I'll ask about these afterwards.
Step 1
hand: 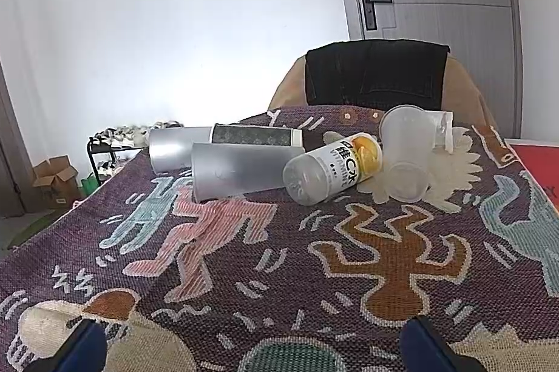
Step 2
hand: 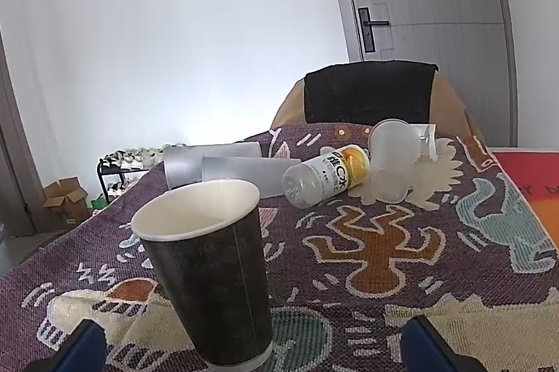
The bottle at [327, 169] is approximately 6.1 cm in width.
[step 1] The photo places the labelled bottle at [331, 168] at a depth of 43.5 cm.
